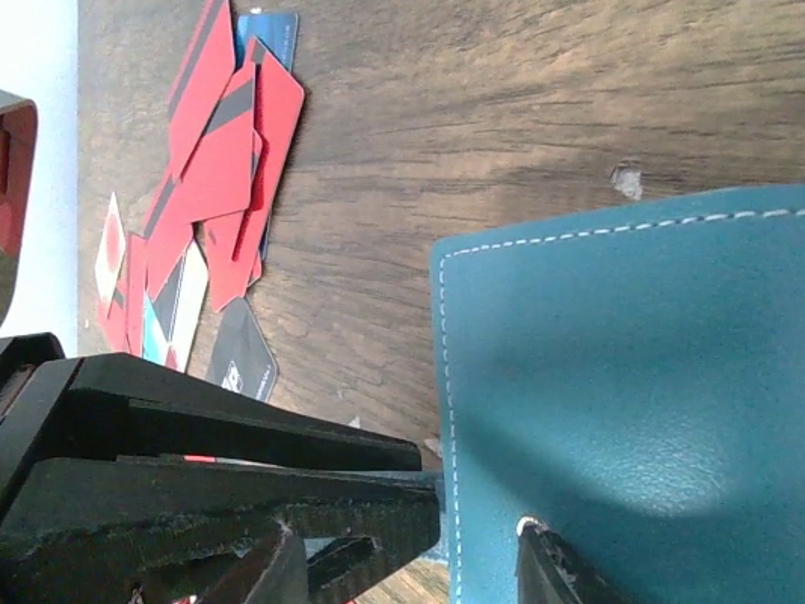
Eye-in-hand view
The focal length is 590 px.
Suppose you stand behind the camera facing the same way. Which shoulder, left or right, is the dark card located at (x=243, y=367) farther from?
right

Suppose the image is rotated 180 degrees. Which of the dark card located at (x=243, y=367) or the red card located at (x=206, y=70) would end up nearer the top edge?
the dark card

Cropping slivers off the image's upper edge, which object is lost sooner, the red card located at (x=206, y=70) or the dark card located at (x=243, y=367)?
the red card

